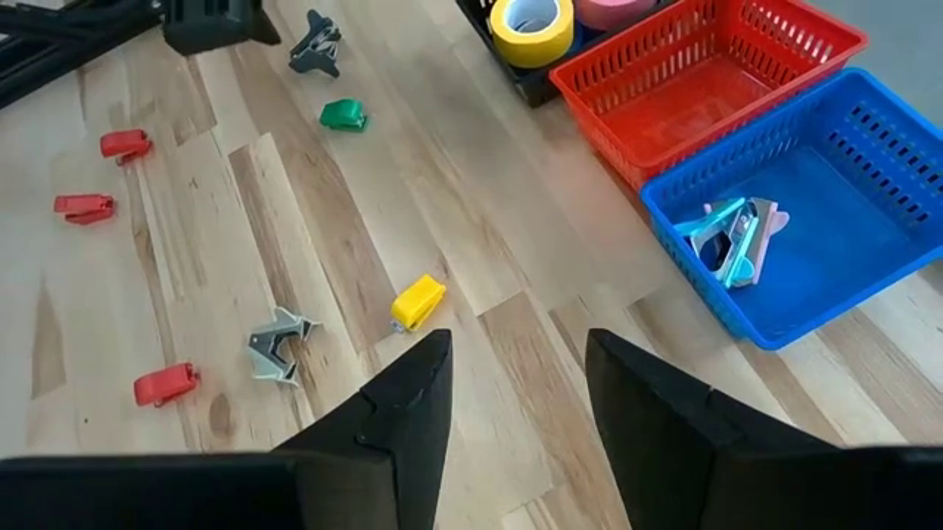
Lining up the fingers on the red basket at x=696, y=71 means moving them 6.1 inches to the right and 2.6 inches up.
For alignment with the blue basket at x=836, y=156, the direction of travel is right.
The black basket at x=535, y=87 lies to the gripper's right.
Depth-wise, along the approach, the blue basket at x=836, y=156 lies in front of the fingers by 8.7 inches.
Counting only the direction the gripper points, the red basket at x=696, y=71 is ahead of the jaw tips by 11.8 inches.
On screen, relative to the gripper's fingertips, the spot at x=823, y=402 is lower.
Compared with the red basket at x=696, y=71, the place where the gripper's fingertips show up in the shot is lower.
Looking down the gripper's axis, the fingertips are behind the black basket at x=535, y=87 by 11.3 inches.
